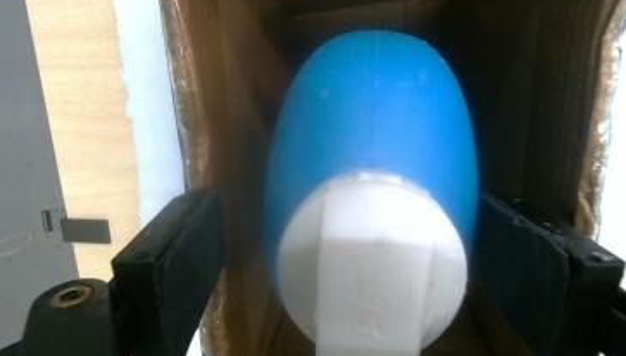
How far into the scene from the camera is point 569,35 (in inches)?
3.53

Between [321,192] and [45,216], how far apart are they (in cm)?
38.5

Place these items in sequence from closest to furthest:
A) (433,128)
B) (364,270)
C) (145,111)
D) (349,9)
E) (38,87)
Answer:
(364,270)
(433,128)
(349,9)
(145,111)
(38,87)

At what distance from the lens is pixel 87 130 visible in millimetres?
295

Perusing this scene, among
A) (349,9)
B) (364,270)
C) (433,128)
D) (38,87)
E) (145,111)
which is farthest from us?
(38,87)

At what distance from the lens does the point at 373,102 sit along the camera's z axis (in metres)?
0.071

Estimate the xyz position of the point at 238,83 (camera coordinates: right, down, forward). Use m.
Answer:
(-0.025, -0.032, 0.127)

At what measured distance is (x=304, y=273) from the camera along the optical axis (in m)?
0.055

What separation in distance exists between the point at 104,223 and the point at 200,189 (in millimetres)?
265

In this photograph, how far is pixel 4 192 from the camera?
1.042 meters

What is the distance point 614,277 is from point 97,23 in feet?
1.067

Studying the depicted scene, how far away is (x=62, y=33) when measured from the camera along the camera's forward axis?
0.922ft

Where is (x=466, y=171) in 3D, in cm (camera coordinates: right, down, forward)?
(3.1, -0.1, 7.7)

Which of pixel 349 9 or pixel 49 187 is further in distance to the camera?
pixel 49 187

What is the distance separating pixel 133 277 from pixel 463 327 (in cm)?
12.9

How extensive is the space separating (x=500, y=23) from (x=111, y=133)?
0.905ft

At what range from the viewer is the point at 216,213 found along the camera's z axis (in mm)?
87

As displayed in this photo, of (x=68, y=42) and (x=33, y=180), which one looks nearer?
(x=68, y=42)

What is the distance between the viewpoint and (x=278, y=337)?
15.8 centimetres

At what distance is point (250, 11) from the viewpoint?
14.2cm

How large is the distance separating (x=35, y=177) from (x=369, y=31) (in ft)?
3.989

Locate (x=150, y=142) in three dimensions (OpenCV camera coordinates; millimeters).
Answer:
(-121, -26, 278)

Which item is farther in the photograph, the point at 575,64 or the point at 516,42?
the point at 516,42
